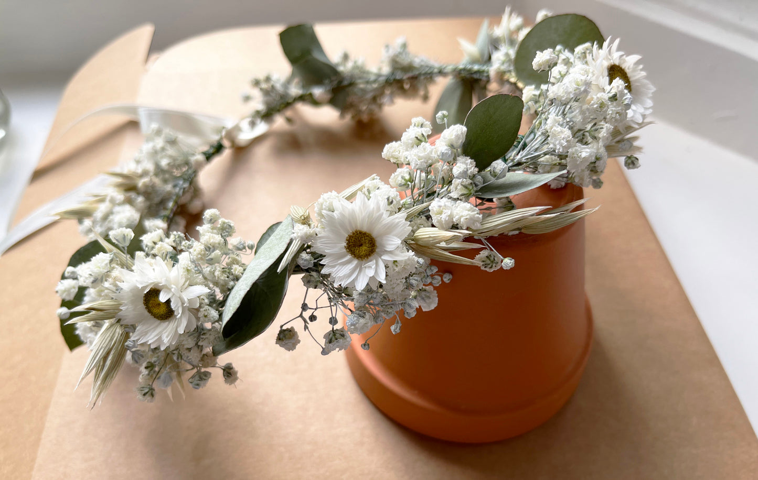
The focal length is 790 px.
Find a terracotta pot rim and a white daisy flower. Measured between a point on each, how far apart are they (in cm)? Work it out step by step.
Terracotta pot rim: pixel (479, 416), depth ≈ 30.2 cm
White daisy flower: pixel (360, 241), depth ≈ 24.4 cm
Offset in the image plane ≈ 8.1 cm
Depth offset = 30.2 - 24.4 = 5.8 cm
Straight-line distance = √(offset in the image plane² + depth offset²) = √(8.1² + 5.8²) = 10.0 cm
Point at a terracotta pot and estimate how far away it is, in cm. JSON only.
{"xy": [490, 339], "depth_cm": 28.8}
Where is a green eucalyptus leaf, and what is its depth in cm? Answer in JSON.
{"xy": [257, 292], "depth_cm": 26.4}
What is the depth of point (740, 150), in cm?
43.4
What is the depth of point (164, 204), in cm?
38.9
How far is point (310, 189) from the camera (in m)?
0.42
